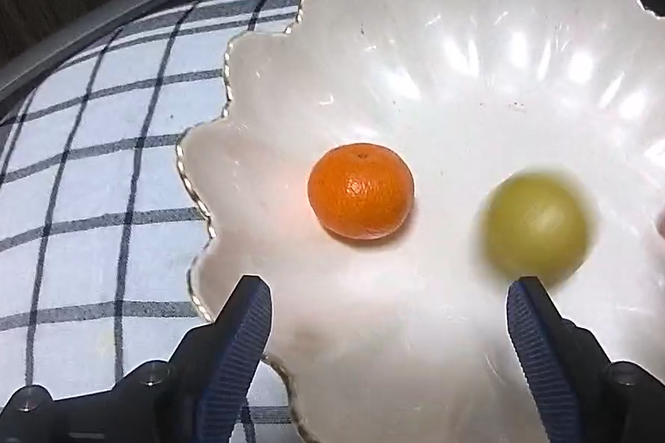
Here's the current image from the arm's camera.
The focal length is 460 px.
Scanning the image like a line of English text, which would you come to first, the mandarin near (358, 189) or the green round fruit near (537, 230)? The mandarin.
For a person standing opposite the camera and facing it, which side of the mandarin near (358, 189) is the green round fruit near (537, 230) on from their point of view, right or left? Left.
